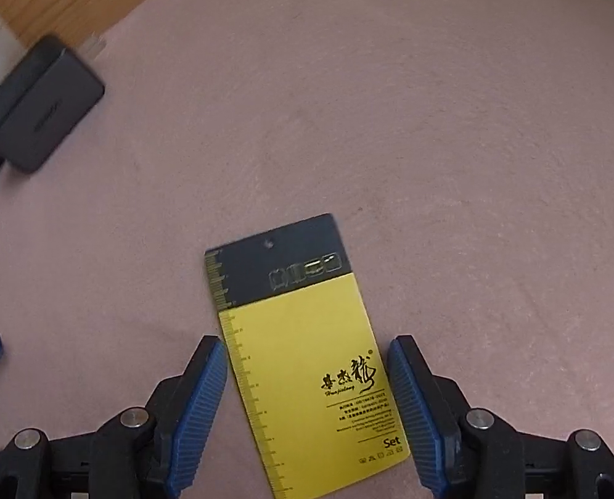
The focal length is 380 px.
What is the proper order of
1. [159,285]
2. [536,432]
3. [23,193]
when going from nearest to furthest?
[536,432]
[159,285]
[23,193]

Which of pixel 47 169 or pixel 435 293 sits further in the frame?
pixel 47 169

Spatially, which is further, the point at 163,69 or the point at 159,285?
the point at 163,69

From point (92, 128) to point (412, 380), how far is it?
7.39 inches

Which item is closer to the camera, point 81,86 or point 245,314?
point 245,314

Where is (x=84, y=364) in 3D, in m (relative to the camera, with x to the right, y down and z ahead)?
(-0.095, 0.050, 0.138)

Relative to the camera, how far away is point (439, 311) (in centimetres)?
12.4

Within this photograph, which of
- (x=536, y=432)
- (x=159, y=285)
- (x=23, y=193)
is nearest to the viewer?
(x=536, y=432)

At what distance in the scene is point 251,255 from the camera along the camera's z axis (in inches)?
5.39

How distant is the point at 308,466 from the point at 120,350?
86 mm

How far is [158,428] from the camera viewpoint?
7.3 cm

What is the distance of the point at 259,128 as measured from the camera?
153 mm

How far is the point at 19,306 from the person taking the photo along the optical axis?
151 millimetres

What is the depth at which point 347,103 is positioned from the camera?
15.0cm

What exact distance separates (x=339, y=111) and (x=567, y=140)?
0.102m

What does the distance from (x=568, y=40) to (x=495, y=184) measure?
0.366ft

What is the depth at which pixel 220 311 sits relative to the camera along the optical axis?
0.133 metres

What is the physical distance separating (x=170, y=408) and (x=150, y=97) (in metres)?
0.151

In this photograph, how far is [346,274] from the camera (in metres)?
0.131

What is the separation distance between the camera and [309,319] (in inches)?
5.06

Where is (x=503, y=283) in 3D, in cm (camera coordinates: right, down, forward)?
(7.0, 1.2, 12.3)

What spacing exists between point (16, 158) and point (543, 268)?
0.250 meters

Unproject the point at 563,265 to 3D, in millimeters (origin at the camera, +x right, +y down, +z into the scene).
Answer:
(97, 6, 121)
